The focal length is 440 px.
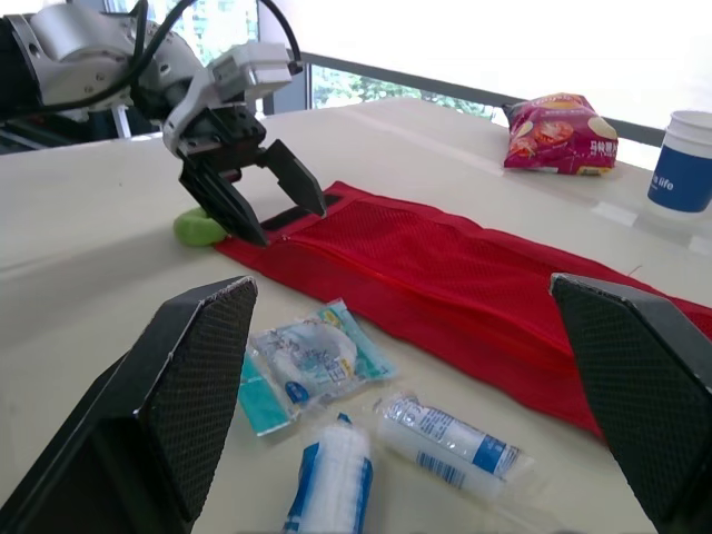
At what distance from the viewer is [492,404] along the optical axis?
0.258 m

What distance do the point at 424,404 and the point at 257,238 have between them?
0.174 meters

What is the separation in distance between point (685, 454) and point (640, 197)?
0.563 meters

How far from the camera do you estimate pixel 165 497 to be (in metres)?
0.064

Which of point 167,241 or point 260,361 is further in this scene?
point 167,241

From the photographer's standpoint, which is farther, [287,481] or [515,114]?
[515,114]

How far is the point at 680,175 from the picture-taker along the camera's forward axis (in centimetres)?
46.2

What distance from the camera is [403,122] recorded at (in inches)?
29.50

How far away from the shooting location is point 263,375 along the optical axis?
0.862ft

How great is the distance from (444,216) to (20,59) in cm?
35.0

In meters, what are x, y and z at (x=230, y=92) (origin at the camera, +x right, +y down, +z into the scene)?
(-0.089, -0.122, 0.300)

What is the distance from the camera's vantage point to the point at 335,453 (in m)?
0.205

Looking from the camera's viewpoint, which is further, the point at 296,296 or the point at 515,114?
the point at 515,114

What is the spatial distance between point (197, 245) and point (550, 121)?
1.574ft

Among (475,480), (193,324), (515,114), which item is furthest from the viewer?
(515,114)

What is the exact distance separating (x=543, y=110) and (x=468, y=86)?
392 millimetres

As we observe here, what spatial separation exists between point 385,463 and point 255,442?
0.070 meters

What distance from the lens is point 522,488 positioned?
0.216 m

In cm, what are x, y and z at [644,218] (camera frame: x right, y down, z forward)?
(31.8, -5.6, 48.1)

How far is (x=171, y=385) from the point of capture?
63 mm

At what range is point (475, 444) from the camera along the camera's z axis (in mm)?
213

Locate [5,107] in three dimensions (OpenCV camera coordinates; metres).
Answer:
(-0.239, -0.109, 0.290)

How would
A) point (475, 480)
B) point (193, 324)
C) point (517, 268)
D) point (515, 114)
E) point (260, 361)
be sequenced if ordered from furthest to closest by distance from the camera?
point (515, 114)
point (517, 268)
point (260, 361)
point (475, 480)
point (193, 324)
